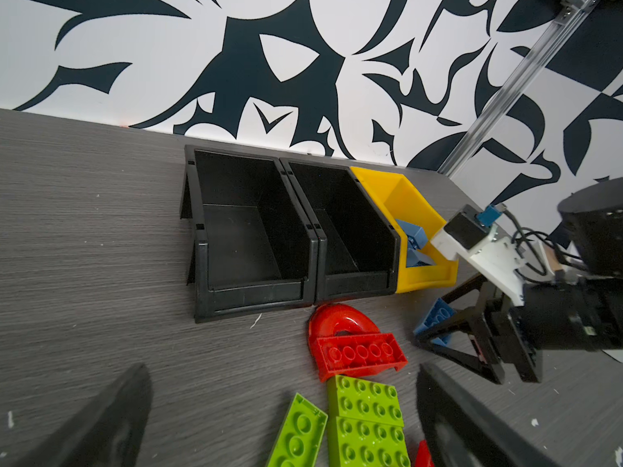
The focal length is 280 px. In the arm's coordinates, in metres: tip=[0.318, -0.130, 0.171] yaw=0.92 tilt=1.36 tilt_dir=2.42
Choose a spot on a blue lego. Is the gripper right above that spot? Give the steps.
Blue lego: at (432, 318)
Going straight down, the gripper lands: below the image
Gap right in the image ≈ 0.241 m
Gap up in the image ≈ 0.149 m
Image right, in the arm's axes = (cos(yaw), sin(yaw)) = (cos(0.92), sin(0.92)) = (0.606, 0.796)
Image up, in the arm's axes = (-sin(yaw), cos(yaw)) = (-0.796, 0.606)
Move = gap right × image right + gap up × image up = 0.241 × (0.606, 0.796) + 0.149 × (-0.796, 0.606) = (0.027, 0.282) m
Target = tip + move = (0.318, -0.130) + (0.027, 0.282) = (0.345, 0.152) m
Distance to move = √(0.027² + 0.282²) = 0.283 m
Lined up (within 0.02 m)? 0.283 ≥ 0.02, so no
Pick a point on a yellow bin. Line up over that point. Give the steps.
Yellow bin: at (402, 203)
Going straight down, the gripper lands: below the image
Gap right in the image ≈ 0.253 m
Gap up in the image ≈ 0.336 m
Image right, in the arm's axes = (cos(yaw), sin(yaw)) = (cos(0.92), sin(0.92)) = (0.606, 0.796)
Image up, in the arm's axes = (-sin(yaw), cos(yaw)) = (-0.796, 0.606)
Move = gap right × image right + gap up × image up = 0.253 × (0.606, 0.796) + 0.336 × (-0.796, 0.606) = (-0.114, 0.405) m
Target = tip + move = (0.318, -0.130) + (-0.114, 0.405) = (0.204, 0.275) m
Distance to move = √((-0.114)² + 0.405²) = 0.421 m
Lined up already (within 0.02 m)? 0.421 ≥ 0.02, so no
